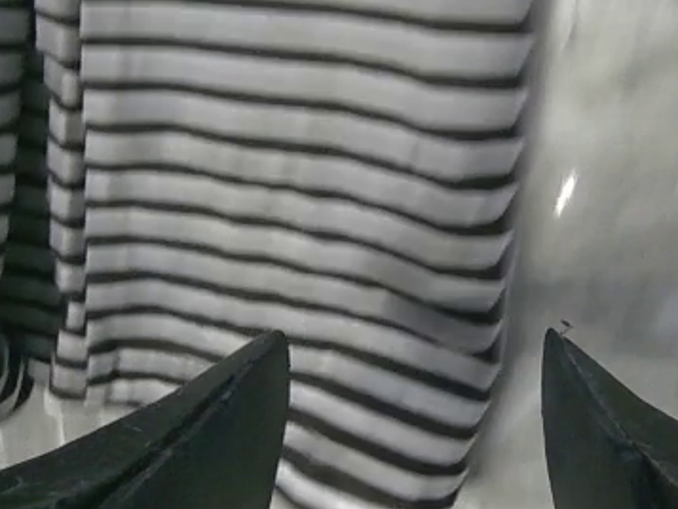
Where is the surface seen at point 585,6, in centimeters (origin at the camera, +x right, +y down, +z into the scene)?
(4.5, -4.6, 13.2)

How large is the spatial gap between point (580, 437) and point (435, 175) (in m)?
0.072

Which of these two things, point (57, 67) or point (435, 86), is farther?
point (57, 67)

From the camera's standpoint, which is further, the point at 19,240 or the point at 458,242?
the point at 19,240

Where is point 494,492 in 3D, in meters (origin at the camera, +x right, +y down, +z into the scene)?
(0.039, 0.059, 0.181)

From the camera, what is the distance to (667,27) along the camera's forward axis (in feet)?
0.416

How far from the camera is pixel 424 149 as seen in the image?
158 mm

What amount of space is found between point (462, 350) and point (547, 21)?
74mm

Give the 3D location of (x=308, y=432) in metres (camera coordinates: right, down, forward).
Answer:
(-0.007, 0.045, 0.193)

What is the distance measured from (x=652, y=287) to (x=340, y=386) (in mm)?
81

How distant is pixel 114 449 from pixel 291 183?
3.73 inches

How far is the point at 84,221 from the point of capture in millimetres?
213

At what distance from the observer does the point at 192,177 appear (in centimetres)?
19.1

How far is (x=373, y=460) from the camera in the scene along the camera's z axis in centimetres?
18.6

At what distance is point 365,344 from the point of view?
183 mm

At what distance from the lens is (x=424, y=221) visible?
0.537 feet

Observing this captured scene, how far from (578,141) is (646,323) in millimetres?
41

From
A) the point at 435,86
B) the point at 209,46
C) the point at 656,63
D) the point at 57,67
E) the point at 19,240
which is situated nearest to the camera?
the point at 656,63

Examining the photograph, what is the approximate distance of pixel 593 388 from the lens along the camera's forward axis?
107mm

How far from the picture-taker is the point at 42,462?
91mm

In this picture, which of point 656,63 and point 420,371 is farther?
point 420,371

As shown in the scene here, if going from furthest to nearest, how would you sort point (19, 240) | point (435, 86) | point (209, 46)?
point (19, 240), point (209, 46), point (435, 86)

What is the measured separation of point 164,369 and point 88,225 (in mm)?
45
